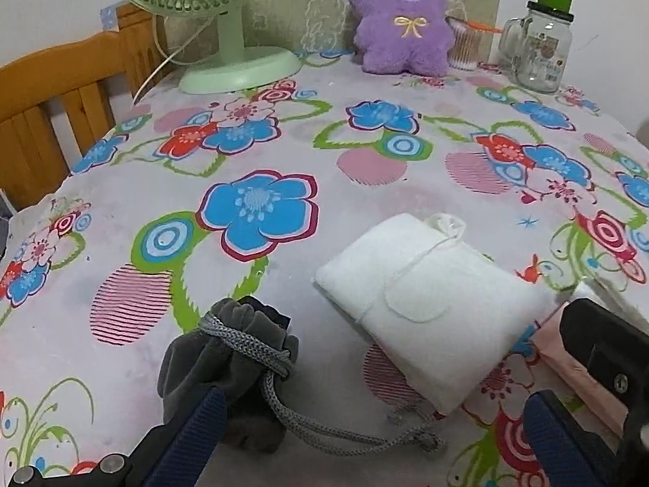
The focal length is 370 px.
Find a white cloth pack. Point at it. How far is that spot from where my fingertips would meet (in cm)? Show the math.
Where the fingertips would meet: at (372, 378), depth ≈ 13.1 cm
White cloth pack: at (446, 315), depth ≈ 15.1 cm
Forward = object depth - fingertip depth = 15.1 - 13.1 = 2.0 cm
Right of the fingertips ≈ 3.1 cm
Down from the fingertips ≈ -2.2 cm
Distance = √(forward² + right² + down²) = √(2.0² + 3.1² + (-2.2)²) = 4.3 cm
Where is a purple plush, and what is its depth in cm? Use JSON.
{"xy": [399, 1], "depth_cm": 37.5}
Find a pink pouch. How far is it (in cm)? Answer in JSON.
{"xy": [604, 406], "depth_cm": 14.1}
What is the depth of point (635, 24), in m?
0.452
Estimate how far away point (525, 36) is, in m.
0.408
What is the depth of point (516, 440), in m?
0.140
